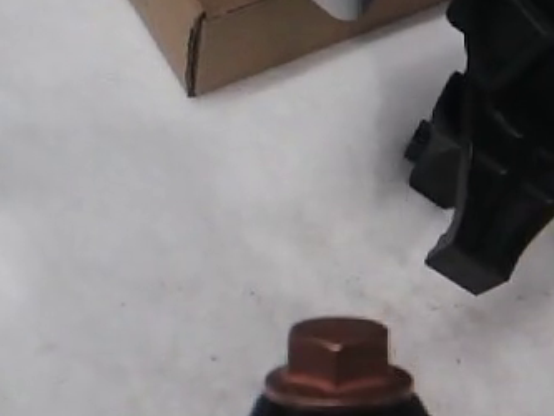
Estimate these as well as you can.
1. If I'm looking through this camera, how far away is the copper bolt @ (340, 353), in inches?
4.0 in
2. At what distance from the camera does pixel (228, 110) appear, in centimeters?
34.0 cm
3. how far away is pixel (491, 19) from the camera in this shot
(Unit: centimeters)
23.5 cm
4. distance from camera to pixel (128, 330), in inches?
11.6 in
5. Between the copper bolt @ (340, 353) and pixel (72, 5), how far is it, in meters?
0.285 m
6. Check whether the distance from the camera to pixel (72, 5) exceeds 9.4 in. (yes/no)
yes
